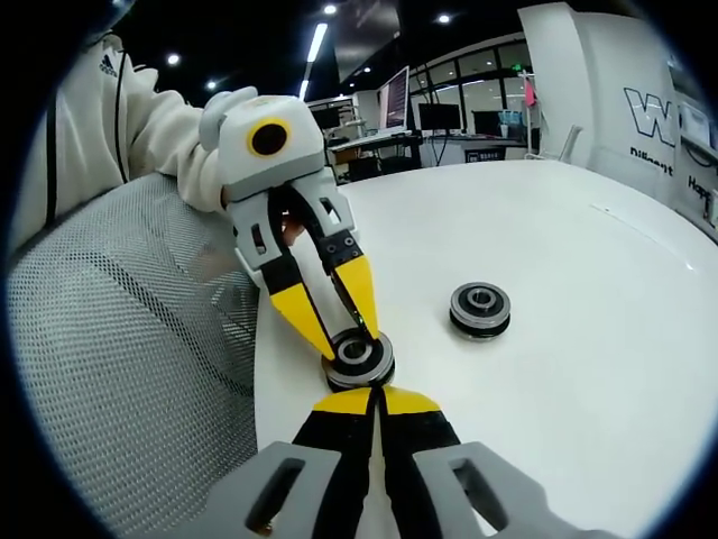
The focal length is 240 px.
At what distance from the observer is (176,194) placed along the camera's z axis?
19.8cm

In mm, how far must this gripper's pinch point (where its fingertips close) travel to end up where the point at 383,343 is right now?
25

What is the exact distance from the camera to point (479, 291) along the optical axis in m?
0.15

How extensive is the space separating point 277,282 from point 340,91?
237.26 inches

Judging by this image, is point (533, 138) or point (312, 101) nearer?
point (533, 138)

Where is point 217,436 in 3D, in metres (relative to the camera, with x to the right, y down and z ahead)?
(-0.100, 0.104, 0.105)

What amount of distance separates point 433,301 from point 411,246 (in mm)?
95

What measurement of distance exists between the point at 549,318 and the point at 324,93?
6.09 m

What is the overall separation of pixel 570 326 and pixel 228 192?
258 millimetres

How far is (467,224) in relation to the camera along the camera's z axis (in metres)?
0.29

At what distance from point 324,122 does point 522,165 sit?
138.38 inches

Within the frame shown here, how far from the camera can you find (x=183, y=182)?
0.20 m

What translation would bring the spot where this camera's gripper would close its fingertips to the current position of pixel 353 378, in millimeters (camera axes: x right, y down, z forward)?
(-12, -8, -9)

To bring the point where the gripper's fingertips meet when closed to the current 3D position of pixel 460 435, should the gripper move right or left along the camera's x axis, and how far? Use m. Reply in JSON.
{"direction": "right", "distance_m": 0.041}

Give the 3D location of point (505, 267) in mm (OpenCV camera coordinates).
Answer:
(126, -8, 196)

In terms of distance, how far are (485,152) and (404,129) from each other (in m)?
1.66

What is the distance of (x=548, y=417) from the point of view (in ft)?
0.27

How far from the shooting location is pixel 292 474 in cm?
4.5

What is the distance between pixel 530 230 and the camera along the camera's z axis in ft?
0.81

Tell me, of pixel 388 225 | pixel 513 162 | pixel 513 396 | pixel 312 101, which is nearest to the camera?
pixel 513 396

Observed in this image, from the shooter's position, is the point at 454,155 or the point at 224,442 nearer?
the point at 224,442

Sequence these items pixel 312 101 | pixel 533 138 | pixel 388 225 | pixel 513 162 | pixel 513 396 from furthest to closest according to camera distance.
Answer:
pixel 312 101 → pixel 533 138 → pixel 513 162 → pixel 388 225 → pixel 513 396

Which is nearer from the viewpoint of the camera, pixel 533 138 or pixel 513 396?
pixel 513 396

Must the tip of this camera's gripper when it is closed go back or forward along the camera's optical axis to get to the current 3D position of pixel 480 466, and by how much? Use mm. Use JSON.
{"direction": "back", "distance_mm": 82}

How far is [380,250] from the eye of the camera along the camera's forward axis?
0.854 feet

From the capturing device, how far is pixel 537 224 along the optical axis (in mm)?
259

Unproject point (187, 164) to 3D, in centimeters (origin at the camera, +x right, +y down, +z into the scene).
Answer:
(-21.9, -13.5, 20.0)
